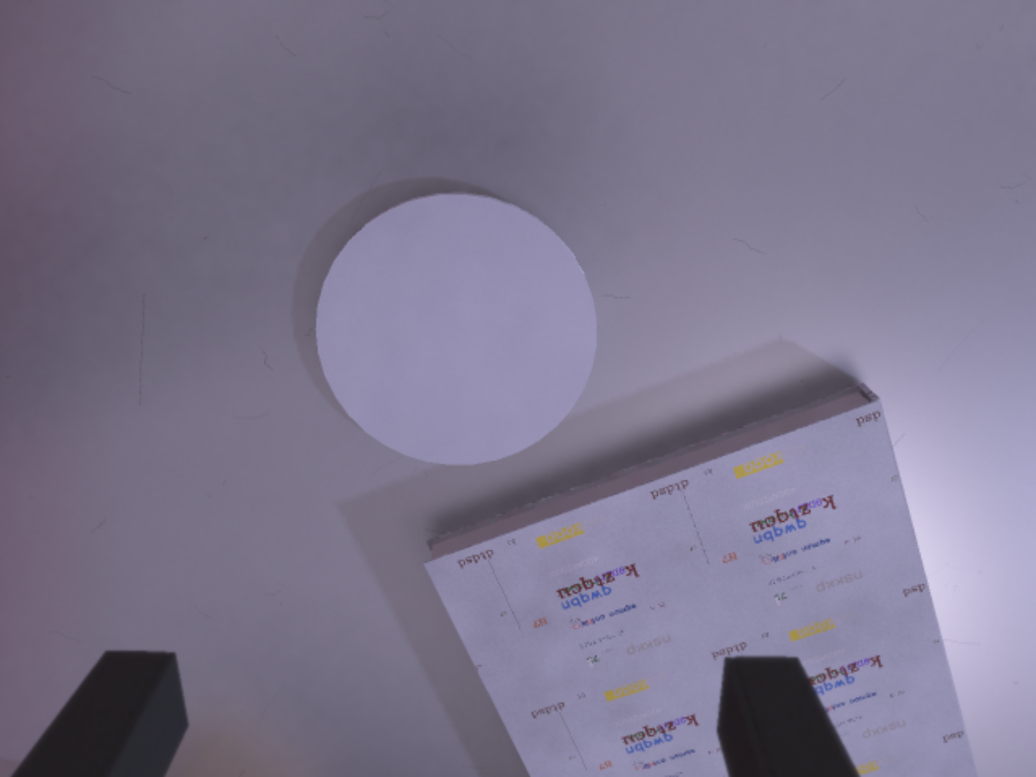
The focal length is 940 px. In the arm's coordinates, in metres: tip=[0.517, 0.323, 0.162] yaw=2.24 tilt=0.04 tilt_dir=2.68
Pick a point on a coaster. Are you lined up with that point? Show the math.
Coaster: pixel (456, 328)
Going straight down, the gripper lands at: (471, 318)
Error right in the picture ≈ -0.005 m
Error up in the picture ≈ -0.003 m
Picture right, in the arm's axes = (cos(yaw), sin(yaw)) = (cos(2.24), sin(2.24)) = (-0.620, 0.784)
Picture up, in the arm's axes = (-sin(yaw), cos(yaw)) = (-0.784, -0.620)
Move = error right · picture right + error up · picture up = -0.005 · (-0.620, 0.784) + (-0.003) · (-0.784, -0.620) = (0.005, -0.002) m
Target = tip + move = (0.517, 0.323) + (0.005, -0.002) = (0.522, 0.321) m
Length of the move = √(0.005² + (-0.002)²) = 0.005 m
Lined up (within 0.02 m)? 0.005 < 0.02, so yes
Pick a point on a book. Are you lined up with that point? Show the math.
Book: pixel (694, 584)
Going straight down, the gripper lands at: (471, 318)
Error right in the picture ≈ 0.075 m
Error up in the picture ≈ -0.091 m
Picture right, in the arm's axes = (cos(yaw), sin(yaw)) = (cos(2.24), sin(2.24)) = (-0.620, 0.784)
Picture up, in the arm's axes = (-sin(yaw), cos(yaw)) = (-0.784, -0.620)
Move = error right · picture right + error up · picture up = 0.075 · (-0.620, 0.784) + (-0.091) · (-0.784, -0.620) = (0.025, 0.115) m
Target = tip + move = (0.517, 0.323) + (0.025, 0.115) = (0.542, 0.438) m
Length of the move = √(0.025² + 0.115²) = 0.118 m
Lined up (within 0.02 m)? 0.118 ≥ 0.02, so no
